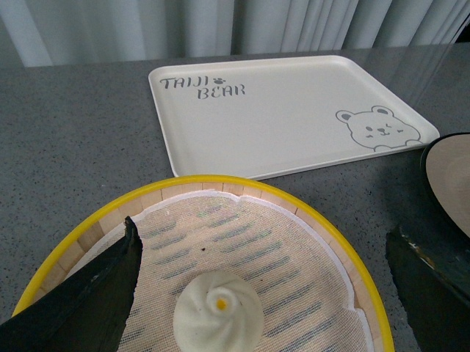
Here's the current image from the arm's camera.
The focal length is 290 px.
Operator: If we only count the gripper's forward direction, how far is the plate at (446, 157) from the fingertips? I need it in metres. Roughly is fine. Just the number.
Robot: 0.22
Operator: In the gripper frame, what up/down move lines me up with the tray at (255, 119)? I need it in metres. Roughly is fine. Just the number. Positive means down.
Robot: +0.06
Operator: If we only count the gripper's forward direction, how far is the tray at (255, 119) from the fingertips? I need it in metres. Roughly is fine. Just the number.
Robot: 0.32
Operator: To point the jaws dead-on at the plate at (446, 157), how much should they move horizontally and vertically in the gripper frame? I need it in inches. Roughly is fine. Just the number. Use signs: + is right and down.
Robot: +9, +3
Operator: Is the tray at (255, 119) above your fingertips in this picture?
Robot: yes
